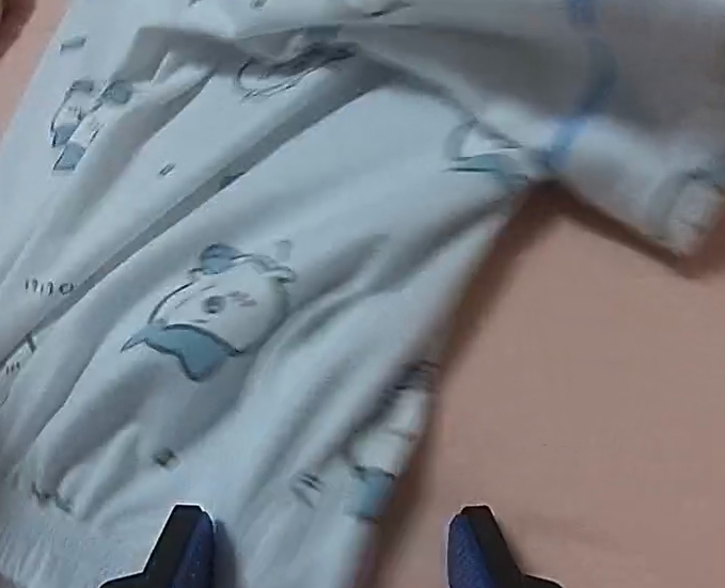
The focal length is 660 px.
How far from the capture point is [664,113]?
0.429 ft

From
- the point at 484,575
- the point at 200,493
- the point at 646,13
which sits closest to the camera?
the point at 484,575

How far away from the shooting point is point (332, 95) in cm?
17.8

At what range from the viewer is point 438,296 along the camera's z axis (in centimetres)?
15.0

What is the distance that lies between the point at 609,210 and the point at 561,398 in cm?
4.6

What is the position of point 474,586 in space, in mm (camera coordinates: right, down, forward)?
(18, 47, 97)

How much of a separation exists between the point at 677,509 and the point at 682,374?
0.030 m

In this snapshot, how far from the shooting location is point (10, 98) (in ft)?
0.884

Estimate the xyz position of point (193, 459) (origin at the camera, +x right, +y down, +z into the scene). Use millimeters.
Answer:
(-39, 38, 145)

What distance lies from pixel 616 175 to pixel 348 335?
0.073 metres

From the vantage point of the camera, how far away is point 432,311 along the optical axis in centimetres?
15.0

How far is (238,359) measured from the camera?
0.505 ft

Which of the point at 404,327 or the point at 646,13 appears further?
the point at 404,327

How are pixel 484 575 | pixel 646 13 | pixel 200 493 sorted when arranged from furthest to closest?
pixel 200 493
pixel 646 13
pixel 484 575

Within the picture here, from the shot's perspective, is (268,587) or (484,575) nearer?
(484,575)

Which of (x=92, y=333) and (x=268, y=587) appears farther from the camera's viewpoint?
(x=92, y=333)

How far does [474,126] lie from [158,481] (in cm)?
11.6

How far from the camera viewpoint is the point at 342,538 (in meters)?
0.133

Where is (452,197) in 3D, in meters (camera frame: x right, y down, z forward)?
(0.021, -0.023, 0.154)

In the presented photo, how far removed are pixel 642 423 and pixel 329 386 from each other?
69mm

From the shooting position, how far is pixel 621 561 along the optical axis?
0.388 feet

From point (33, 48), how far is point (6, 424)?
21.7cm

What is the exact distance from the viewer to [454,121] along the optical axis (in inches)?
6.49
